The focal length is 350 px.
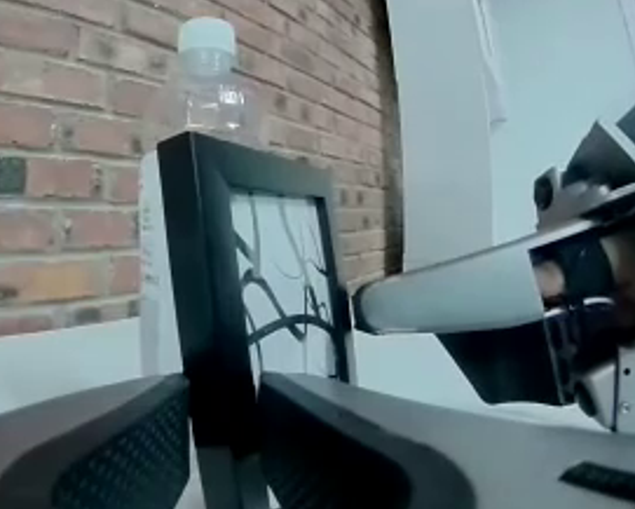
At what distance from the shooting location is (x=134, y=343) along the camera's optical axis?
33.2cm

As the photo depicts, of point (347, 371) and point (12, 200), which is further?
point (12, 200)

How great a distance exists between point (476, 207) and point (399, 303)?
0.87 meters

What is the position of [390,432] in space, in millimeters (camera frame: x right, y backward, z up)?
(17, -78, -39)

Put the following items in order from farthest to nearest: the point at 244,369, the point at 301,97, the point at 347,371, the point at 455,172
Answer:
1. the point at 455,172
2. the point at 301,97
3. the point at 347,371
4. the point at 244,369

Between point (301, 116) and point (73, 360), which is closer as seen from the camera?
point (73, 360)

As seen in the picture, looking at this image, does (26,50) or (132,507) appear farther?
(26,50)

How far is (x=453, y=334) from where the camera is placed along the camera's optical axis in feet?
0.61

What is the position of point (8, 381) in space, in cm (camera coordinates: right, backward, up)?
(-22.8, -20.4, -11.0)

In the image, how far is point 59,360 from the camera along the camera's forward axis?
10.28 inches

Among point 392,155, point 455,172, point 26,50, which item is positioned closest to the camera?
point 26,50

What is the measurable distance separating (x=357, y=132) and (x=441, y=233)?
0.36 m

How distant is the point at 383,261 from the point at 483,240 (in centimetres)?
29.4

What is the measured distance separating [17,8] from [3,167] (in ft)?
0.64

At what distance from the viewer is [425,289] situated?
15.3 centimetres

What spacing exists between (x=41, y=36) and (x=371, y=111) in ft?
2.90

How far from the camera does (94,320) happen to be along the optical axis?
382 millimetres

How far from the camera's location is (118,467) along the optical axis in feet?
0.22

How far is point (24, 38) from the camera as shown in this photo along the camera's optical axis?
0.26 metres

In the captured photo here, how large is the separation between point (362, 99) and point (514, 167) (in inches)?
45.60

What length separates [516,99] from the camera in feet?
5.48

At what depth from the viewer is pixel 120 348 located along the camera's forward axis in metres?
0.31

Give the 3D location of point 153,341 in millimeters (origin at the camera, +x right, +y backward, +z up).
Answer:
(-69, -143, -40)
